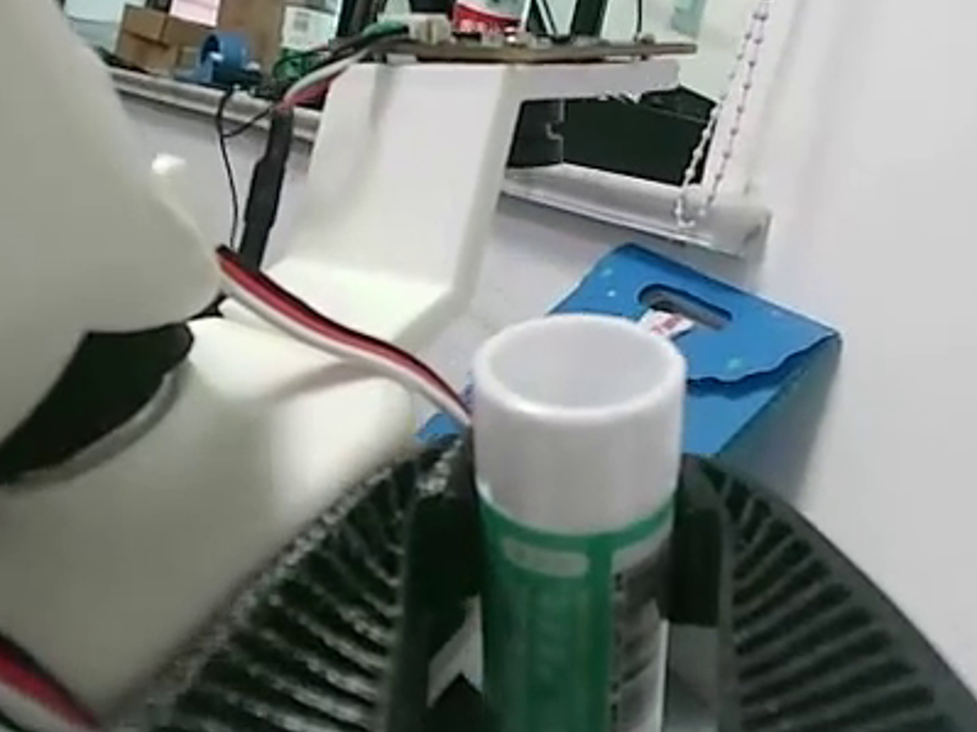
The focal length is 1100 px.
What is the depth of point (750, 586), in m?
0.10
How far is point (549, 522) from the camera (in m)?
0.11
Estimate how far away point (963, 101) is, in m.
0.58
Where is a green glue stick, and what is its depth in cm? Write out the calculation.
Location: (569, 652)
Edges: (486, 578), (664, 578)
Apparent span = 664 - 486 = 178 px
Actual span ~ 1.9 cm
Distance from the camera = focal length * actual span / apparent span = 1100 * 1.9 / 178 = 11.7 cm
